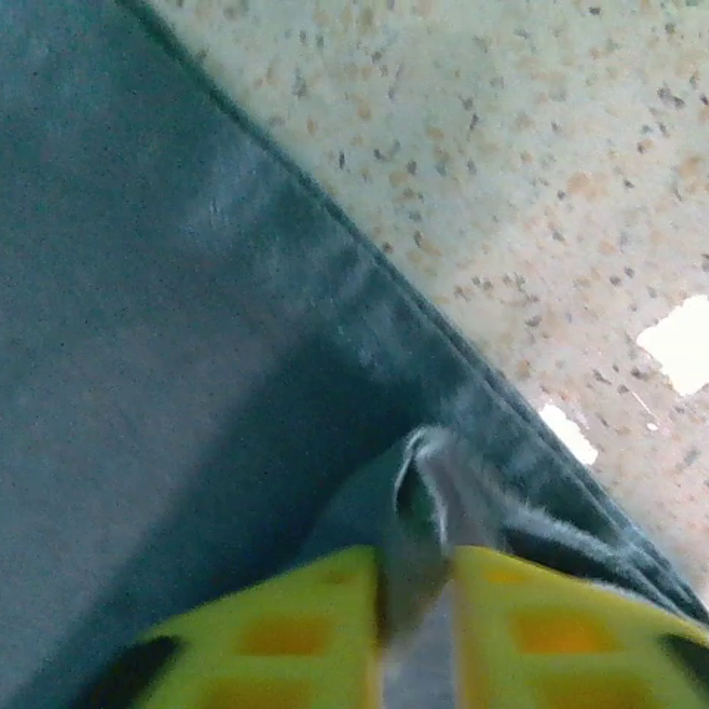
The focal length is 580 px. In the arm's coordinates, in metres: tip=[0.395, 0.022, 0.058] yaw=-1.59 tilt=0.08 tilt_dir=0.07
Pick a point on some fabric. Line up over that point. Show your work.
Fabric: at (177, 347)
Going straight down, the gripper lands at: (417, 492)
Gap right in the picture ≈ -0.052 m
Gap up in the picture ≈ 0.024 m
Picture right, in the arm's axes = (cos(yaw), sin(yaw)) = (cos(-1.59), sin(-1.59)) = (-0.019, -1.000)
Picture up, in the arm's axes = (-sin(yaw), cos(yaw)) = (1.000, -0.019)
Move = gap right × picture right + gap up × picture up = -0.052 × (-0.019, -1.000) + 0.024 × (1.000, -0.019) = (0.025, 0.052) m
Goal = tip + move = (0.395, 0.022) + (0.025, 0.052) = (0.420, 0.074) m
Distance to move = √(0.025² + 0.052²) = 0.058 m
Lined up already (within 0.02 m)? 0.058 ≥ 0.02, so no
